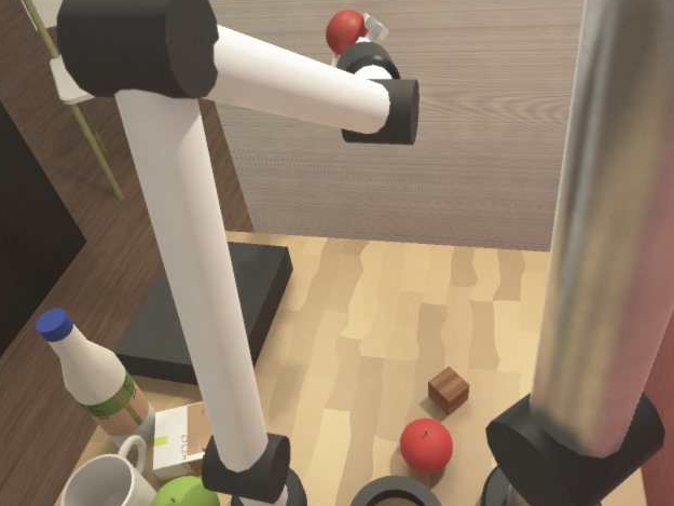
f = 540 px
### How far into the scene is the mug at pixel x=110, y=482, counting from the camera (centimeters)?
63.4

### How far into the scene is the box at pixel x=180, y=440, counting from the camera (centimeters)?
65.8

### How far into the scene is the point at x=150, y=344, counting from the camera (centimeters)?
73.8

